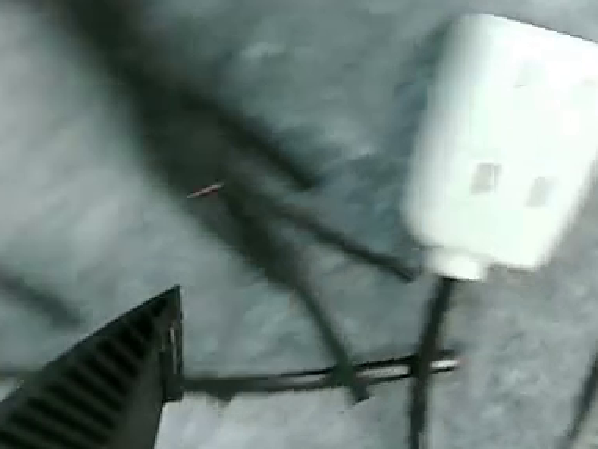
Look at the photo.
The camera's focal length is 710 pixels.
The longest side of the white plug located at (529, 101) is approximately 5.7 cm.
